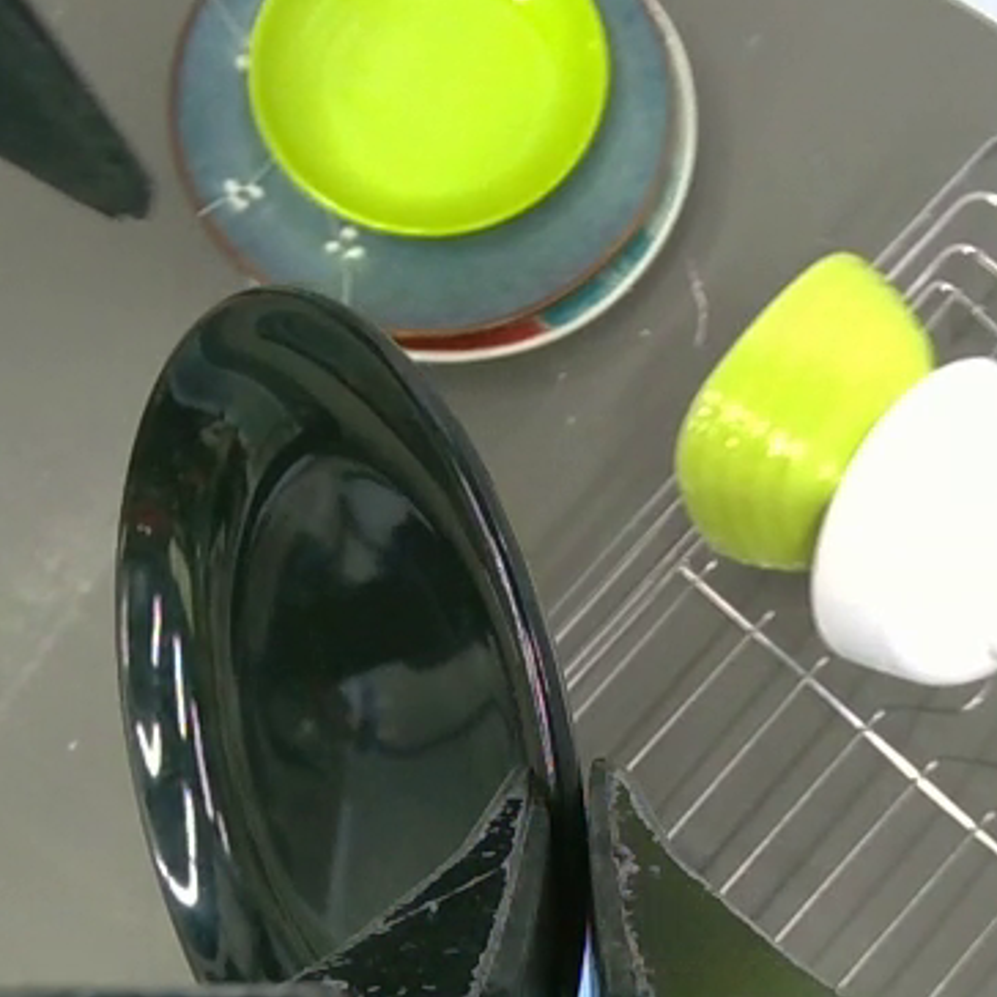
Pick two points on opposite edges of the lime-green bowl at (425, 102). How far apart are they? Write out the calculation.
Actual size ~ 14.8 cm
Opposite edges: (253, 106), (603, 106)
Size in the image = 603 - 253 = 350 px
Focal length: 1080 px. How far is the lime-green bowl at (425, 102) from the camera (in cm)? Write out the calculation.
Depth = focal length * actual size / size in the image = 1080 * 14.8 / 350 = 45.7 cm
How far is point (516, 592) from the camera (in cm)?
13.7
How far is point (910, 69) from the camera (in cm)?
50.2
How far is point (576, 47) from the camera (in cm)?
45.8
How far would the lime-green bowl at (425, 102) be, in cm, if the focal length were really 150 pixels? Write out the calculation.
Depth = focal length * actual size / size in the image = 150 * 14.8 / 350 = 6.3 cm
